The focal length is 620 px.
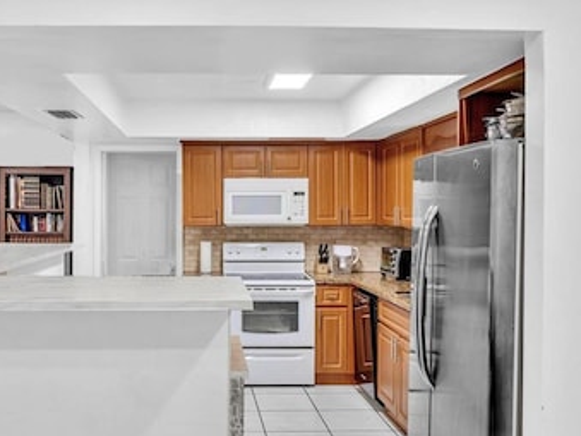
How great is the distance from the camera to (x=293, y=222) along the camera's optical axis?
5.72 metres

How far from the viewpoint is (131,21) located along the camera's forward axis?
2.03 meters

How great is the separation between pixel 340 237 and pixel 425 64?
142 inches

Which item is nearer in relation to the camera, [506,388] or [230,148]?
[506,388]

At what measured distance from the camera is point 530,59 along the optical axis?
7.56 ft

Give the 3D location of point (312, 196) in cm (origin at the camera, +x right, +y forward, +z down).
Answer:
(19, 582, -20)

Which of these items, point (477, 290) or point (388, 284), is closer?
point (477, 290)

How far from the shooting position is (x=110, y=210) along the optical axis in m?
6.11

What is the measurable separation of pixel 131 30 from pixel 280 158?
12.2 ft

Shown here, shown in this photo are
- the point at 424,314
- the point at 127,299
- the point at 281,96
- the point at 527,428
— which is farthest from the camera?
the point at 281,96

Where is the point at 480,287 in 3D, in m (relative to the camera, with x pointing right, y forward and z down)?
(0.72, 2.48, 0.27)

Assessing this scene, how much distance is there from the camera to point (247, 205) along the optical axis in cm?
563

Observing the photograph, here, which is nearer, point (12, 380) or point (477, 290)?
point (12, 380)

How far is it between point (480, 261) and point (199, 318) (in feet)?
3.67

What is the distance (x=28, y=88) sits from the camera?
10.5 ft

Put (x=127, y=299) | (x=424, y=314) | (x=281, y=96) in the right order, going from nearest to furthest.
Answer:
1. (x=127, y=299)
2. (x=424, y=314)
3. (x=281, y=96)

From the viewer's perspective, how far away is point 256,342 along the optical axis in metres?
5.30

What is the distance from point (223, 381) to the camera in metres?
2.14

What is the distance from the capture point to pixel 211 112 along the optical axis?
538 cm

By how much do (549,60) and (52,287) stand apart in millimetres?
1865

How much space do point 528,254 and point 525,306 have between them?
0.61 ft

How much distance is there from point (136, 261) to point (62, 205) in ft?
3.09

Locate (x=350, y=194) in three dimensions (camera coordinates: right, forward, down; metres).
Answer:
(0.54, 5.88, -0.21)
